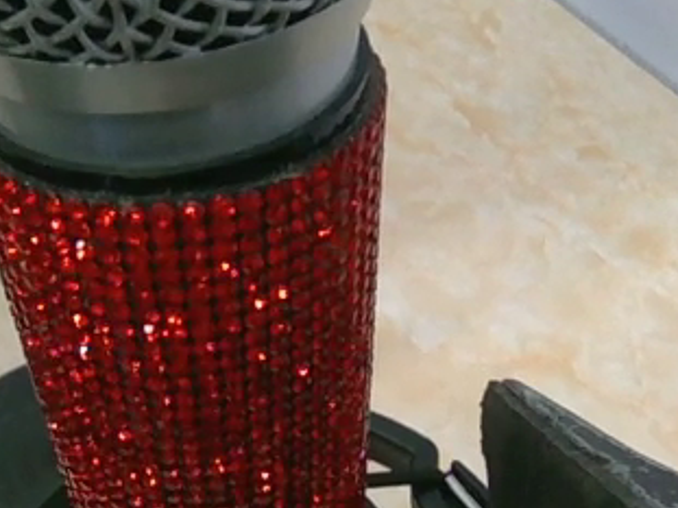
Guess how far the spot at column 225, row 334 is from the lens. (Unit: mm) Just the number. 84
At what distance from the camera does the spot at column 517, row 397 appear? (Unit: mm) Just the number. 142
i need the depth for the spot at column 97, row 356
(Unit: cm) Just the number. 8.6
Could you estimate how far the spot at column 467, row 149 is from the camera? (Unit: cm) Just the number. 53.5
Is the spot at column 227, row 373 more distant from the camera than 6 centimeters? Yes.
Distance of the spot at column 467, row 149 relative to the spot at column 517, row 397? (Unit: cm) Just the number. 40.3
